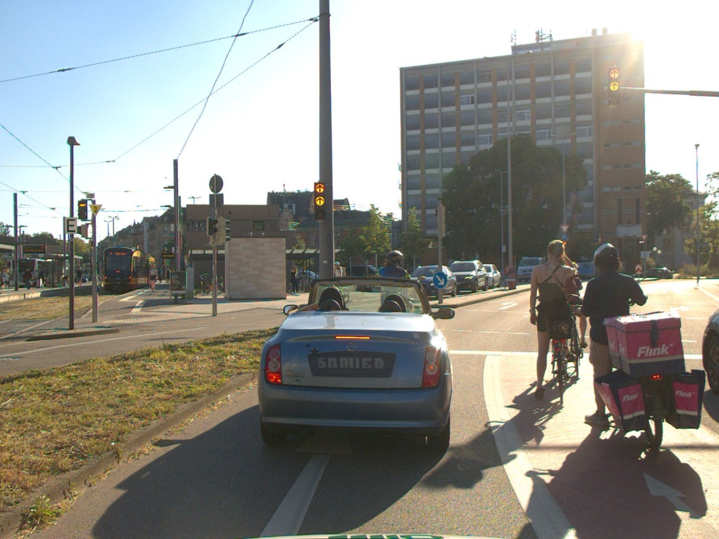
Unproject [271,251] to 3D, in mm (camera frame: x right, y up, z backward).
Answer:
(-4227, 819, -34624)

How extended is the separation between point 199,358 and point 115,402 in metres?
3.28

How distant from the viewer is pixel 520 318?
68.9 ft

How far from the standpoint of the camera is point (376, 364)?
589 cm

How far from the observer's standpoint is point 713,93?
17127 millimetres

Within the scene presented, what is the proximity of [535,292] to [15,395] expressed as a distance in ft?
19.8

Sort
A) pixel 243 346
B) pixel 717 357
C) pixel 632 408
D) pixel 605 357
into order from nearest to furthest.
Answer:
pixel 632 408 < pixel 605 357 < pixel 717 357 < pixel 243 346

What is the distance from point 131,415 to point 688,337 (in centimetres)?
491

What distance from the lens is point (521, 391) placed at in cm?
905

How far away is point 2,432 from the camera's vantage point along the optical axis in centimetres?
622

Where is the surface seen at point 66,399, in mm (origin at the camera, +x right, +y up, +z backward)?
(-3090, -1305, -7611)

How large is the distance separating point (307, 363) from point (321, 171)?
1102 cm

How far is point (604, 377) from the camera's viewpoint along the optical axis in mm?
6873

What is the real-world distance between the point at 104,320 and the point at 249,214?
50.1 m

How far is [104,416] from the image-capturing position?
264 inches

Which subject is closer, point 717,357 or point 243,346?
point 717,357

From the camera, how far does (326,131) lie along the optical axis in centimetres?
1642

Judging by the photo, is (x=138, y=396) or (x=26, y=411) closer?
(x=26, y=411)

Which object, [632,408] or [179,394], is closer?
[632,408]

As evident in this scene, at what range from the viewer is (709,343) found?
964cm

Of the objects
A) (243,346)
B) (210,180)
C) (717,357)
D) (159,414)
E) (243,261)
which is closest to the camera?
(159,414)

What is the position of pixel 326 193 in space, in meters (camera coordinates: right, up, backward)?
(-0.75, 1.62, -16.23)

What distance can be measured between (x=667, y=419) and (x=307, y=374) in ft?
10.6
